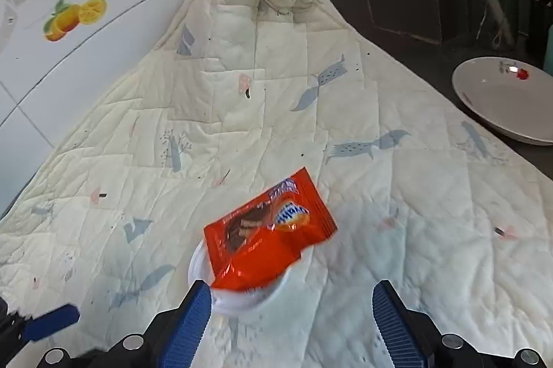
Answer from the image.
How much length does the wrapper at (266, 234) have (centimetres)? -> 10.3 centimetres.
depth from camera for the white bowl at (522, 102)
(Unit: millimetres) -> 263 millimetres.
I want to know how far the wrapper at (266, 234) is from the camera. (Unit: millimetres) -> 206 millimetres.
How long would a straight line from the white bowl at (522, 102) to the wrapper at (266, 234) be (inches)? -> 13.9 inches.
